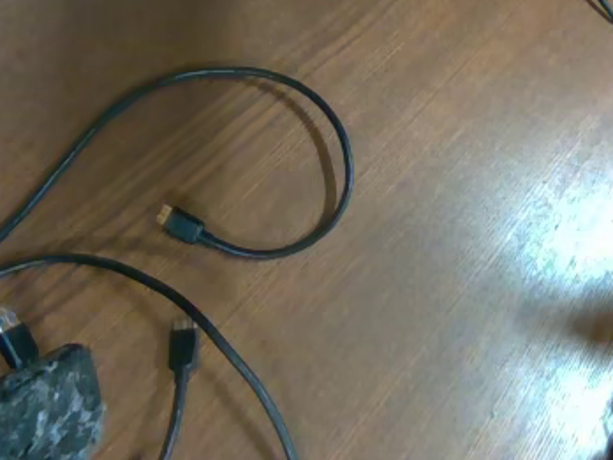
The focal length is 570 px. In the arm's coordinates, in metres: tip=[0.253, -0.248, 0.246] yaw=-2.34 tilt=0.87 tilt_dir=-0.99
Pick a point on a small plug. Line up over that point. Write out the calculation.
Small plug: at (184, 228)
Going straight down, the gripper lands at: (267, 402)
Offset right in the picture ~ -0.057 m
Offset up in the picture ~ 0.095 m
Picture right, in the arm's axes = (cos(yaw), sin(yaw)) = (cos(-2.34), sin(-2.34)) = (-0.696, -0.718)
Picture up, in the arm's axes = (-sin(yaw), cos(yaw)) = (0.718, -0.696)
Move = offset right * picture right + offset up * picture up = -0.057 * (-0.696, -0.718) + 0.095 * (0.718, -0.696) = (0.108, -0.025) m
Target = tip + move = (0.253, -0.248) + (0.108, -0.025) = (0.361, -0.273) m
Distance to move = sqrt(0.108**2 + (-0.025)**2) = 0.111 m
Lined up before moving (within 0.02 m)? 0.111 >= 0.02, so no
